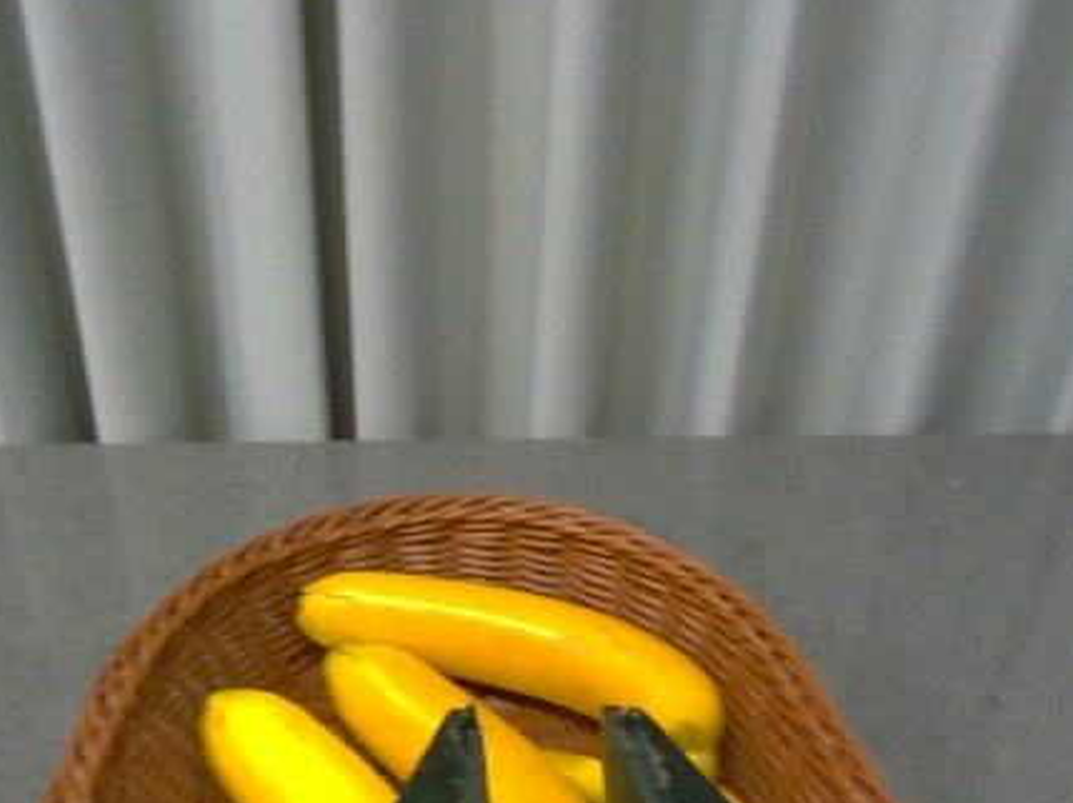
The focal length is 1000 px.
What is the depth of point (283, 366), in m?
0.646
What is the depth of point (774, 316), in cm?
64.7
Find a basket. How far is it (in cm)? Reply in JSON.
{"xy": [128, 749], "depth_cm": 34.1}
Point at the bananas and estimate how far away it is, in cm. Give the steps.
Location: (501, 649)
Edges: (319, 580), (723, 716)
Span in pixels = sqrt((723 - 319)^2 + (716 - 580)^2) = 426 px
Physical span ≈ 17.1 cm
Depth = focal length * physical span / span in pixels = 1000 * 17.1 / 426 = 40.1 cm
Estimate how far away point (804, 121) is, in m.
0.580
